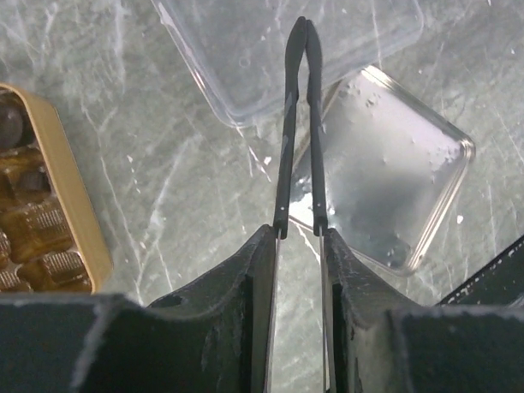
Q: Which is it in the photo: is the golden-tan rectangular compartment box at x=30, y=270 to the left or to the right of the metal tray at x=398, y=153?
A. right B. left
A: B
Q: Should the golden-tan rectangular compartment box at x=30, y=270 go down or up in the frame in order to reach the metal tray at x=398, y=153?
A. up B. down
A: A
